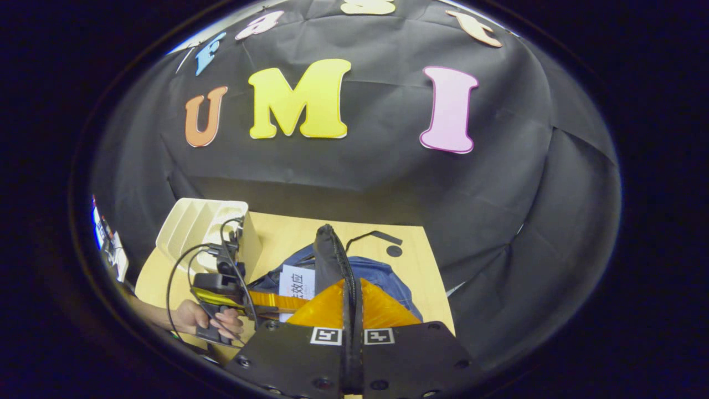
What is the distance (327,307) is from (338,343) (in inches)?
1.43

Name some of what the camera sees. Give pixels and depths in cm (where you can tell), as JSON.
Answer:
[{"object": "cream bookshelf", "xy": [202, 227], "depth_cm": 45.0}, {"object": "black strap", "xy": [390, 239], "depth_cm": 66.4}, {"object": "wooden table", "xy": [282, 235], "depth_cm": 65.8}, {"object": "white book cover", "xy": [296, 282]}]

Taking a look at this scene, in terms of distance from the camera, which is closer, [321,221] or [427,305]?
[427,305]

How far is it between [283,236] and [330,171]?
32.3 centimetres

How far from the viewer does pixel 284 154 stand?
0.569 meters

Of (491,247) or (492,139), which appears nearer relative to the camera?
(492,139)

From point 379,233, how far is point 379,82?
0.592 meters

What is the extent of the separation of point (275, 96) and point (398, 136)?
428mm

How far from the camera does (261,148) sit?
1.853 feet

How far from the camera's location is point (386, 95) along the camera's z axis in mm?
402

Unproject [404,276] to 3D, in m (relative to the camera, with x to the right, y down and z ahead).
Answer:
(0.164, 0.210, 0.520)

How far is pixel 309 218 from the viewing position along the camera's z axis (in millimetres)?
750

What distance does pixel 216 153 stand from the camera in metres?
0.573

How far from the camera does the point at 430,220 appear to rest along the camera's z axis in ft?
2.214

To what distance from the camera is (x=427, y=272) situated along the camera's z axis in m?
0.527

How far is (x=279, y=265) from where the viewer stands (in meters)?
0.528

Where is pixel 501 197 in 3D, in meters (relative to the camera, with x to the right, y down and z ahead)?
(0.557, -0.081, 0.510)

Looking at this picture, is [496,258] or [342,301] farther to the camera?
[496,258]
